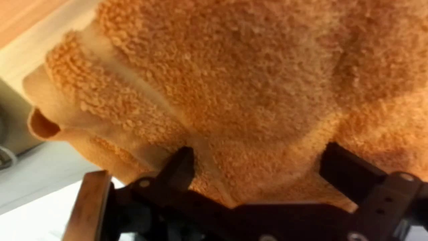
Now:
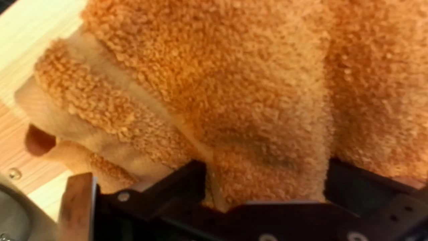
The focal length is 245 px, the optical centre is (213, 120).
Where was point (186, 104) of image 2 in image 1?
moved
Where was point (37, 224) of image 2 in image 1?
[11, 125]
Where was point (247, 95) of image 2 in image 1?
moved
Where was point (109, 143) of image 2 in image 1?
moved
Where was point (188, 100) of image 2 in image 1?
moved
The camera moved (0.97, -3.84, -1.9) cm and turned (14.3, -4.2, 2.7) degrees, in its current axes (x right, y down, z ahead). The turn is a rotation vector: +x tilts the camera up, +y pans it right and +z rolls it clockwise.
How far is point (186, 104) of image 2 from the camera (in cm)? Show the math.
Match in image 1: it moved, so can't triangulate
Estimated depth ≈ 12.1 cm
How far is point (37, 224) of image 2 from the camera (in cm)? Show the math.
Match in image 1: (11, 125)
Lens distortion: small
Without the rotation = (11, 125) rotated by (-14.3, 4.2, -2.7) degrees = (34, 195)
Shift in y = 195 - 224 = -29 px
Pixels from centre = 195 - 120 = 75 px
Depth = (focal length · move down - pixels from centre · move ahead) / shift = (245 · (-3.84) - 75 · (-1.9)) / (-29) = (-940.8 - (-142.5)) / (-29) = -798.3 / (-29) = 27.5 cm
